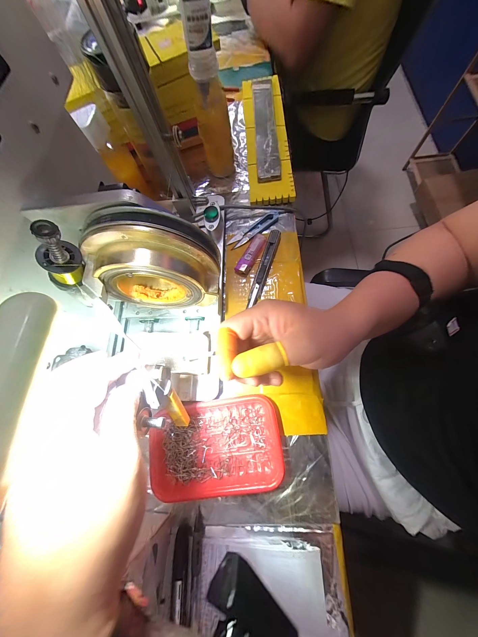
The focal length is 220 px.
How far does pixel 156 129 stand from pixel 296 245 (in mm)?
246

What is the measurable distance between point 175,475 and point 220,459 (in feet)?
0.206

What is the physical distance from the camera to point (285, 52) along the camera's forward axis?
554 millimetres

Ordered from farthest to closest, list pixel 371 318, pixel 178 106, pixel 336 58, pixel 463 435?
1. pixel 336 58
2. pixel 178 106
3. pixel 463 435
4. pixel 371 318

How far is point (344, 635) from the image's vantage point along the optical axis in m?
0.225

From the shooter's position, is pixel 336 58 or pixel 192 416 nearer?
pixel 192 416

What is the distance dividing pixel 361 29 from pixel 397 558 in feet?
3.578

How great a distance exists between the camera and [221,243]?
0.365m

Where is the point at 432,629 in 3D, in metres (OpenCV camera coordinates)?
(0.327, 0.525, 0.364)

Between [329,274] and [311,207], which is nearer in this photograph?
[329,274]

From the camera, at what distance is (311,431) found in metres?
0.279

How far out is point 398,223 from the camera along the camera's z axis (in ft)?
4.090

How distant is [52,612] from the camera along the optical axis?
8.9 cm

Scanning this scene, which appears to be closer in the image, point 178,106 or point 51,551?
point 51,551

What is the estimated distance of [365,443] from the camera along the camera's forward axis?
1.187 feet

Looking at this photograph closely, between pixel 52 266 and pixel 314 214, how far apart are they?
5.290 feet

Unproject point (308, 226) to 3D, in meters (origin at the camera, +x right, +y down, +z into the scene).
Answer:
(0.374, -0.494, 1.158)

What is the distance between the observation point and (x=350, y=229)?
1.254 metres

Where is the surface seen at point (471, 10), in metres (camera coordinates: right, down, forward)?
(0.778, -1.030, 0.721)

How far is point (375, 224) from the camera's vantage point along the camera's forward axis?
1267mm

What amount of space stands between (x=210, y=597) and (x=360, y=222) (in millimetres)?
1548

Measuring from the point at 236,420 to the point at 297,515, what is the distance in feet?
0.416

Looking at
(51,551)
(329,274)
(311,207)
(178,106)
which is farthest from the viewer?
(311,207)
